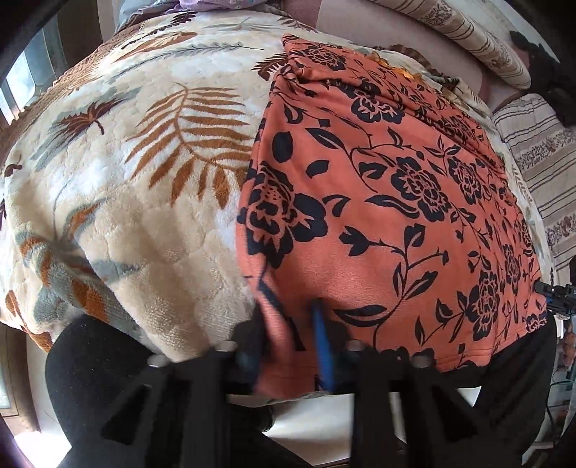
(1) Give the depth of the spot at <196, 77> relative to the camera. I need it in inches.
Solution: 7.2
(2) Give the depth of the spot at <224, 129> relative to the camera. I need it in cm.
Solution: 14.9
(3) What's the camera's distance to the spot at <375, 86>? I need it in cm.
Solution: 21.3
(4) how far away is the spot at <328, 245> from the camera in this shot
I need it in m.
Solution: 0.130
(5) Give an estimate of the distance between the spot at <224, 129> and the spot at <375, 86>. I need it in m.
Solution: 0.211
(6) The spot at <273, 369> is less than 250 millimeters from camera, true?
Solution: yes
